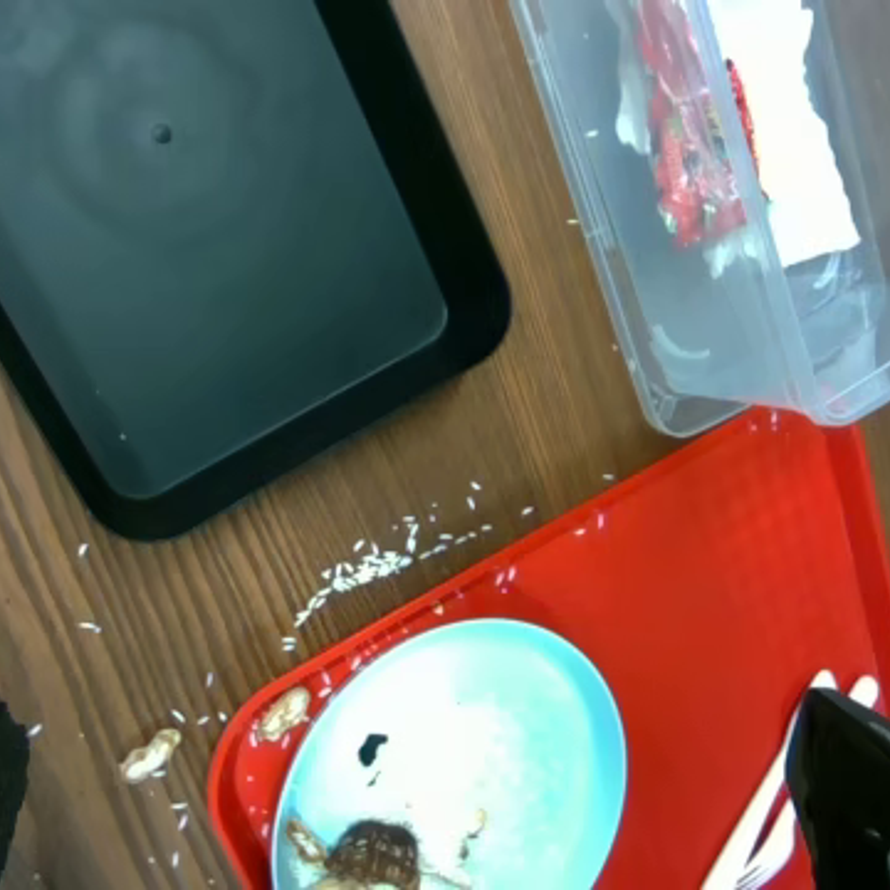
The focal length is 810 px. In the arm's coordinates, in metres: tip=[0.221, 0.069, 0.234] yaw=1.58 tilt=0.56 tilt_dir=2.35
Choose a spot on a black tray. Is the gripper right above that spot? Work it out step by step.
Black tray: pixel (171, 169)
Going straight down, the gripper lands at: (148, 485)
Error right in the picture ≈ 0.010 m
Error up in the picture ≈ 0.126 m
Picture right, in the arm's axes = (cos(yaw), sin(yaw)) = (cos(1.58), sin(1.58)) = (-0.009, 1.000)
Picture up, in the arm's axes = (-sin(yaw), cos(yaw)) = (-1.000, -0.009)
Move = error right × picture right + error up × picture up = 0.010 × (-0.009, 1.000) + 0.126 × (-1.000, -0.009) = (-0.126, 0.009) m
Goal = tip + move = (0.221, 0.069) + (-0.126, 0.009) = (0.095, 0.078) m
Distance to move = √((-0.126)² + 0.009²) = 0.126 m
Lined up (within 0.02 m)? 0.126 ≥ 0.02, so no
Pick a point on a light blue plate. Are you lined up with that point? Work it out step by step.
Light blue plate: pixel (485, 695)
Going straight down, the gripper lands at: (148, 485)
Error right in the picture ≈ 0.152 m
Error up in the picture ≈ -0.107 m
Picture right, in the arm's axes = (cos(yaw), sin(yaw)) = (cos(1.58), sin(1.58)) = (-0.009, 1.000)
Picture up, in the arm's axes = (-sin(yaw), cos(yaw)) = (-1.000, -0.009)
Move = error right × picture right + error up × picture up = 0.152 × (-0.009, 1.000) + (-0.107) × (-1.000, -0.009) = (0.106, 0.153) m
Goal = tip + move = (0.221, 0.069) + (0.106, 0.153) = (0.327, 0.222) m
Distance to move = √(0.106² + 0.153²) = 0.186 m
Lined up (within 0.02 m)? 0.186 ≥ 0.02, so no
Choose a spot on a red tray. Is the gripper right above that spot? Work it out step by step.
Red tray: pixel (710, 579)
Going straight down, the gripper lands at: (148, 485)
Error right in the picture ≈ 0.299 m
Error up in the picture ≈ -0.066 m
Picture right, in the arm's axes = (cos(yaw), sin(yaw)) = (cos(1.58), sin(1.58)) = (-0.009, 1.000)
Picture up, in the arm's axes = (-sin(yaw), cos(yaw)) = (-1.000, -0.009)
Move = error right × picture right + error up × picture up = 0.299 × (-0.009, 1.000) + (-0.066) × (-1.000, -0.009) = (0.063, 0.300) m
Goal = tip + move = (0.221, 0.069) + (0.063, 0.300) = (0.284, 0.369) m
Distance to move = √(0.063² + 0.300²) = 0.307 m
Lined up (within 0.02 m)? 0.307 ≥ 0.02, so no
